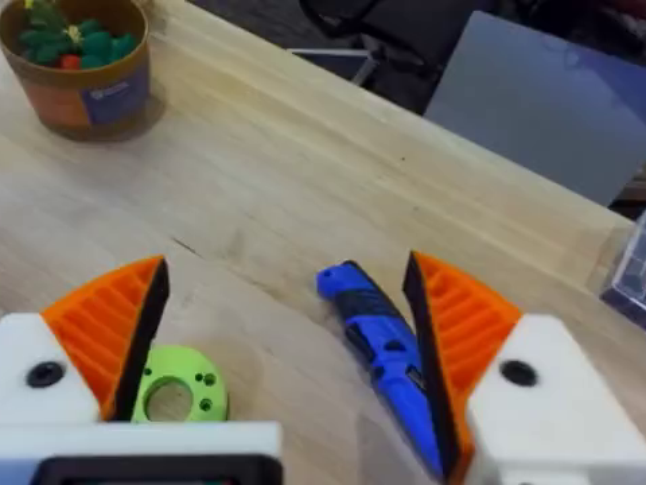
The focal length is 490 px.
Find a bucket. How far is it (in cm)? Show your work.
Location: (86, 101)
Opposite edges: (14, 70), (148, 70)
Size in the image = 148 - 14 = 134 px
True size ≈ 12.0 cm
Depth = focal length · true size / size in the image = 490 · 12.0 / 134 = 43.9 cm
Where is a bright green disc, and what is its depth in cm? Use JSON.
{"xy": [176, 364], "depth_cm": 39.1}
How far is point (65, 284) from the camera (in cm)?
43.4
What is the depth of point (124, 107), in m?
0.502
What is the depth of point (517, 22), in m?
1.280
